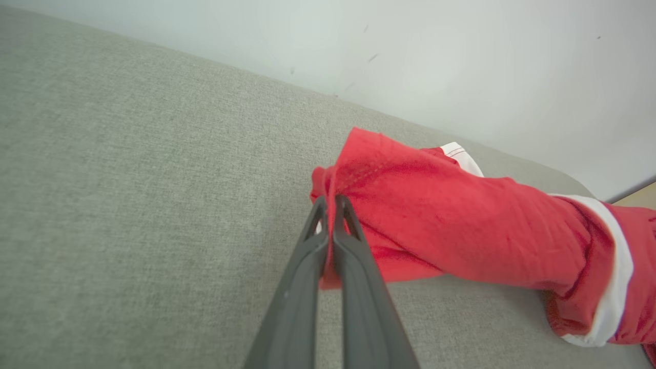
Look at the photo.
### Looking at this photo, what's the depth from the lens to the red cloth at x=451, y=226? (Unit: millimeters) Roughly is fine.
120 mm.

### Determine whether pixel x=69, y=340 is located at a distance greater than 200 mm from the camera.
No.

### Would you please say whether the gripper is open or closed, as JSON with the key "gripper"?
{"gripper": "closed"}

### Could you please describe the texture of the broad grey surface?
It has a fine, woven-looking texture with small light and dark flecks.

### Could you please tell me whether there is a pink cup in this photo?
No, there is no pink cup in view.

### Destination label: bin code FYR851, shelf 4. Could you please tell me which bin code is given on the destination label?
The bin code is FYR851.

